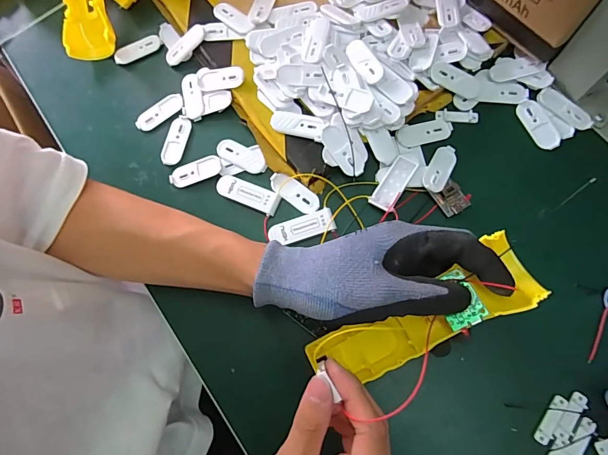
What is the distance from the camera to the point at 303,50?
36.1 cm

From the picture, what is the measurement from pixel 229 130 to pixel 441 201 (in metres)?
0.20

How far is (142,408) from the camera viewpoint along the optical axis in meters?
0.36

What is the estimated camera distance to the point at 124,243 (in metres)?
0.30

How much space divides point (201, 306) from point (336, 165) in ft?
0.57

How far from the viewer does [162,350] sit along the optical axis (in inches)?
16.09

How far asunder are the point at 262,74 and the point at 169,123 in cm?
10.3

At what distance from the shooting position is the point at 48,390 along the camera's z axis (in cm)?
29.5

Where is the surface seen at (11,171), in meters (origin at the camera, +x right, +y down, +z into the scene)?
(-0.193, -0.037, 0.265)

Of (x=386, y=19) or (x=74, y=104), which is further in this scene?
(x=74, y=104)

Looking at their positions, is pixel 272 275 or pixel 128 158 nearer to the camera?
pixel 272 275

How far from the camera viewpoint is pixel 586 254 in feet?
1.04

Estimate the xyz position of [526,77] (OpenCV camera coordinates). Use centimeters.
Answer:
(19.5, -13.2, 35.1)

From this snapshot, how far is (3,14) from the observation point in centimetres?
44.6

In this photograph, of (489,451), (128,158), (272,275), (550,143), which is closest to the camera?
(272,275)

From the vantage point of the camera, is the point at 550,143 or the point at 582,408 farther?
the point at 550,143

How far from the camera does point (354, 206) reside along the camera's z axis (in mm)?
341

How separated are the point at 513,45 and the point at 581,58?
59 millimetres

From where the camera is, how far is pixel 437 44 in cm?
35.7

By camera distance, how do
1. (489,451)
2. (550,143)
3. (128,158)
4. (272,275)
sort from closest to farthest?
(272,275)
(489,451)
(550,143)
(128,158)

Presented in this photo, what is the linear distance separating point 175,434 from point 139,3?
1.478 feet

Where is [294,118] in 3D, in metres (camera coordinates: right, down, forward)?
(-0.008, -0.097, 0.354)

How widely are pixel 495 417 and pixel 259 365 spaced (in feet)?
0.62
